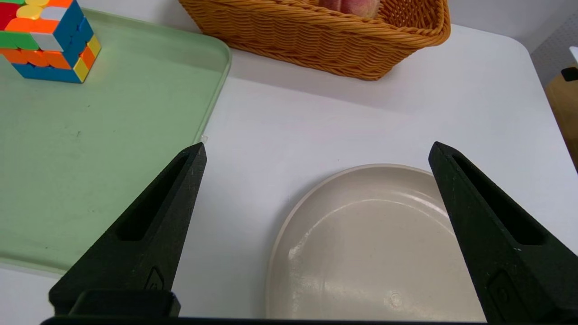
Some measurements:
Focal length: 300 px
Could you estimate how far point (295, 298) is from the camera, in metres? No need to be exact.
Around 0.21 m.

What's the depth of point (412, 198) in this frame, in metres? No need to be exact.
Estimated at 0.27 m.

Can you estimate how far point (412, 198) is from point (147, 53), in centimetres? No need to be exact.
~32 cm

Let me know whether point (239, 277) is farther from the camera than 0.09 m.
yes

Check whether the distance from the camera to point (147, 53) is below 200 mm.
no

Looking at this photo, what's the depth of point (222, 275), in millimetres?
Depth: 221 mm.

